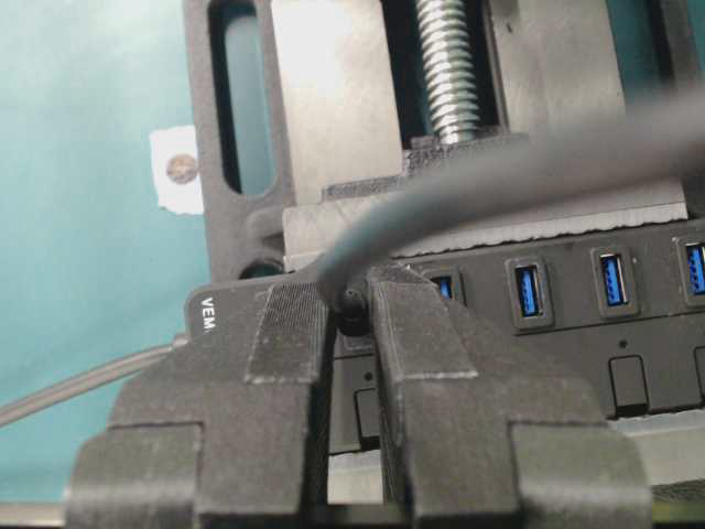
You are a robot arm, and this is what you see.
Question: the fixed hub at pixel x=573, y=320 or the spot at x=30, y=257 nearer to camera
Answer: The fixed hub at pixel x=573, y=320

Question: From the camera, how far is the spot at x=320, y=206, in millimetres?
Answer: About 183 mm

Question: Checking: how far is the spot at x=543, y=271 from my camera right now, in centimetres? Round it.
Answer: About 18 cm

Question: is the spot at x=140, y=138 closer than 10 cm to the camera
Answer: No

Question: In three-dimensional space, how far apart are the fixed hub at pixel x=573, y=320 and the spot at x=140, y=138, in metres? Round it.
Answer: About 0.15 m

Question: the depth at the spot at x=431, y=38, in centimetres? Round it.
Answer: About 20 cm

